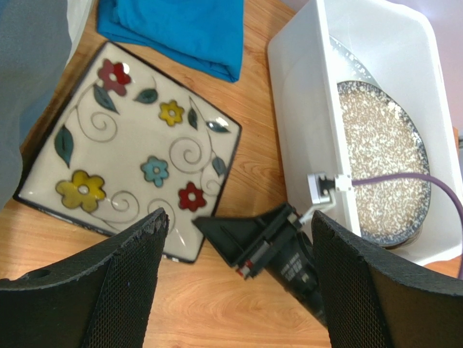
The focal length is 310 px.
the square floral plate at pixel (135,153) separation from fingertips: 26.8 cm
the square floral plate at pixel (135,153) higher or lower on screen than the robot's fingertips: higher
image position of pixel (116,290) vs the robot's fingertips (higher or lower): lower
